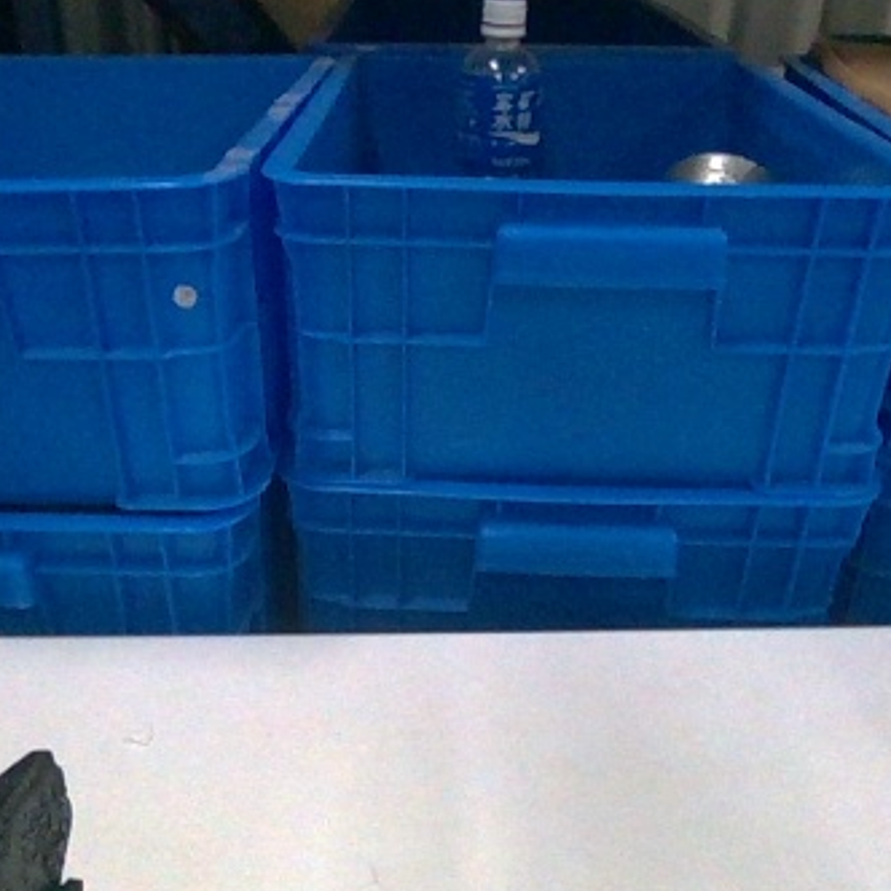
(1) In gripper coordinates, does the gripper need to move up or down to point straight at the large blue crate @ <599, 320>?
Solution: Down
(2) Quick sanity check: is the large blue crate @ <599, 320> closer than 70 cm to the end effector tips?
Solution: Yes
